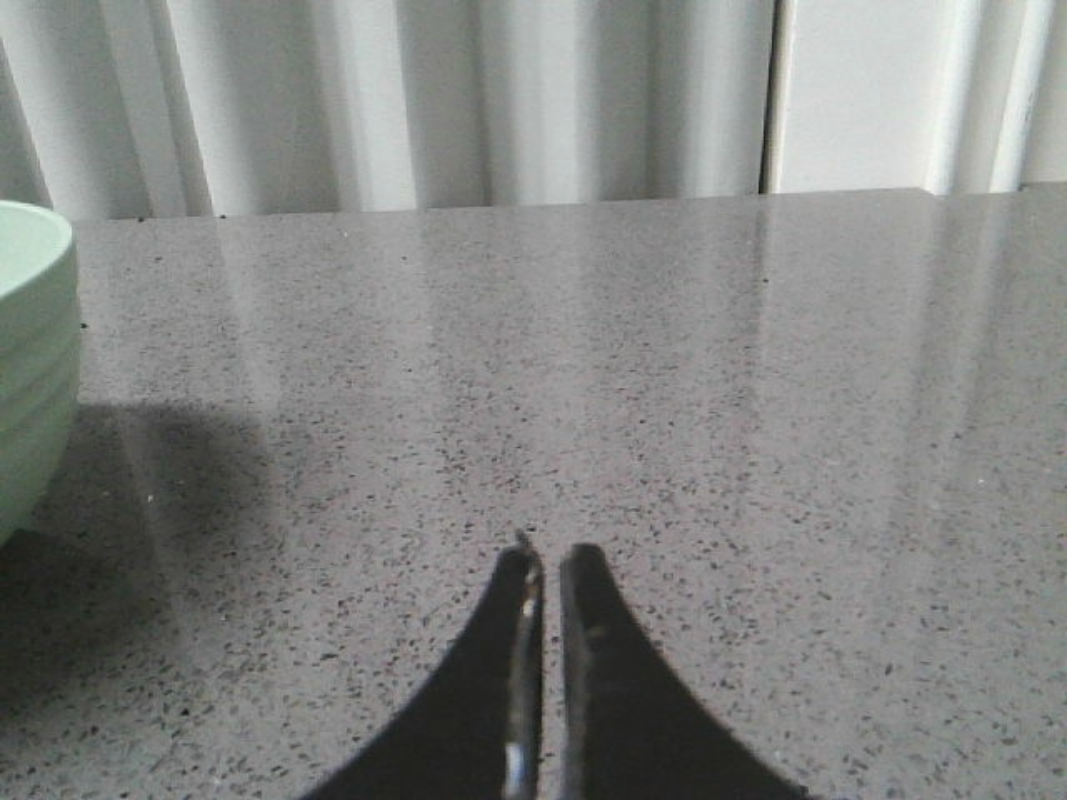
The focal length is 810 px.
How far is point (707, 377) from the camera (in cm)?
35.5
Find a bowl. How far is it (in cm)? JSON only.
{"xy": [39, 267], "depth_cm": 21.0}
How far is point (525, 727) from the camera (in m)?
0.07
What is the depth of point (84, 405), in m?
0.35
